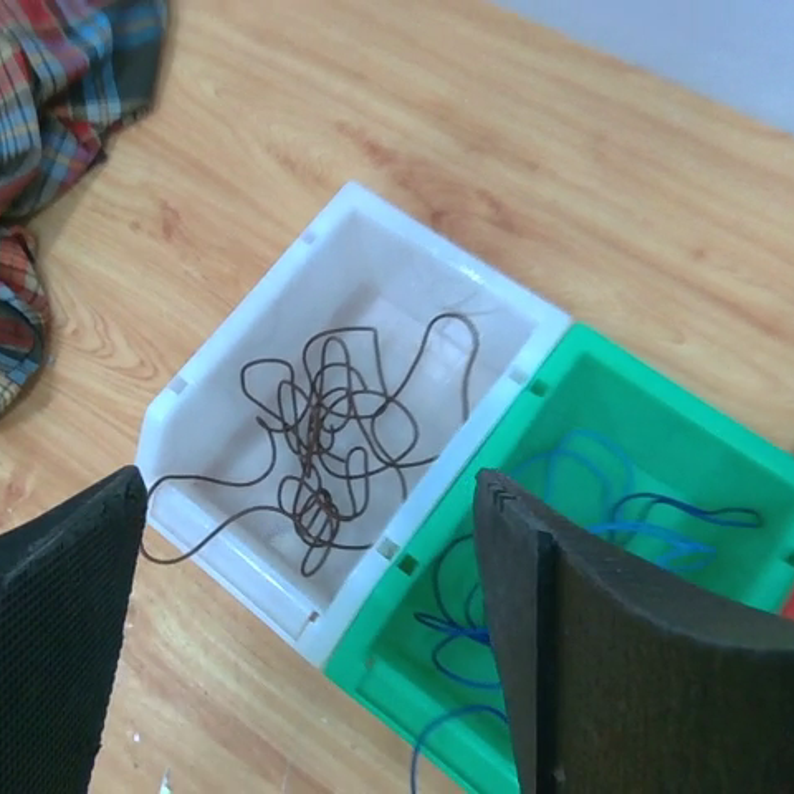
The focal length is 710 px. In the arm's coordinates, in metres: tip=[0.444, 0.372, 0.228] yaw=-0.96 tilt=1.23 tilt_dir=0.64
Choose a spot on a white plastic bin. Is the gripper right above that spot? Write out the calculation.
White plastic bin: at (368, 272)
Where the gripper would land: (352, 565)
Error right in the picture ≈ 0.006 m
Error up in the picture ≈ 0.150 m
Picture right, in the arm's axes = (cos(yaw), sin(yaw)) = (cos(-0.96), sin(-0.96)) = (0.574, -0.819)
Picture up, in the arm's axes = (-sin(yaw), cos(yaw)) = (0.819, 0.574)
Move = error right × picture right + error up × picture up = 0.006 × (0.574, -0.819) + 0.150 × (0.819, 0.574) = (0.126, 0.081) m
New position = tip + move = (0.444, 0.372) + (0.126, 0.081) = (0.570, 0.453) m
Distance to move = √(0.126² + 0.081²) = 0.150 m
Lined up (within 0.02 m)? 0.150 ≥ 0.02, so no
